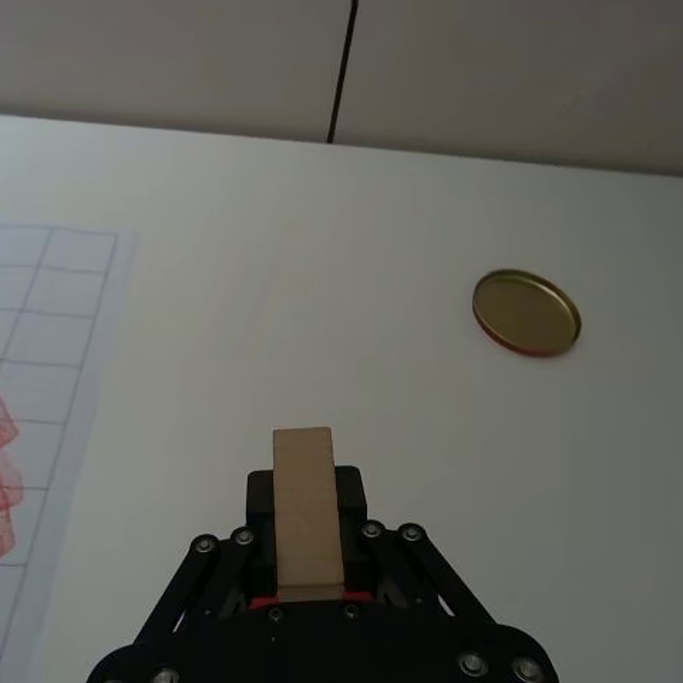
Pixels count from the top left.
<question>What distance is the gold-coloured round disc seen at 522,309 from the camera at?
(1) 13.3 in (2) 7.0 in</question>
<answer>1</answer>
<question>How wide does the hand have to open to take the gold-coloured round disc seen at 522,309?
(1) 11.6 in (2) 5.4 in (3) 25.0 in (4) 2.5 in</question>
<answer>4</answer>
